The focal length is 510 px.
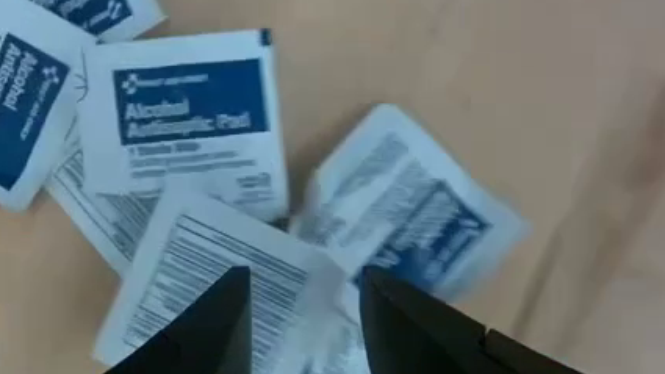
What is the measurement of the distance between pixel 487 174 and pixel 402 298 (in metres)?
0.063

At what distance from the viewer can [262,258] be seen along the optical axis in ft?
0.403

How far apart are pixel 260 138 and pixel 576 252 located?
0.301 ft

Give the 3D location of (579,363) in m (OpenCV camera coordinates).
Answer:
(0.067, 0.049, 0.146)

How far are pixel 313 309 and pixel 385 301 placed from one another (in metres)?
0.031

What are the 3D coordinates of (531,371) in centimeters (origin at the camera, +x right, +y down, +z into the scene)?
(2.5, 2.4, 6.8)

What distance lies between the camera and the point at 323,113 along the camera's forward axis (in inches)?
5.47

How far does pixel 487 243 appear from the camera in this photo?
14.1 cm

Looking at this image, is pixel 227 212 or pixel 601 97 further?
pixel 601 97

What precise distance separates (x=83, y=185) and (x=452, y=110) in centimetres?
10.1

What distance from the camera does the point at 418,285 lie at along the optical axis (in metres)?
0.134

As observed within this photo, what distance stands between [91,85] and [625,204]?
0.145 meters

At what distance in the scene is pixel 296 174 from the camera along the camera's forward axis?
13.6 cm

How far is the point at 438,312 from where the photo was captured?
8.8 cm

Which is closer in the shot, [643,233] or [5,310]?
[5,310]

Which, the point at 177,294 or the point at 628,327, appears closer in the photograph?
the point at 177,294

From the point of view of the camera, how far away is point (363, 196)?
135 millimetres

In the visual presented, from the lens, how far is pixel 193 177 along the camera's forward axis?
0.122m

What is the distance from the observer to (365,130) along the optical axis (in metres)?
0.138

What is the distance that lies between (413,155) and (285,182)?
0.035 meters

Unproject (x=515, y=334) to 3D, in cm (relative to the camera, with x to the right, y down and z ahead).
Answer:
(4.9, 4.0, 14.4)
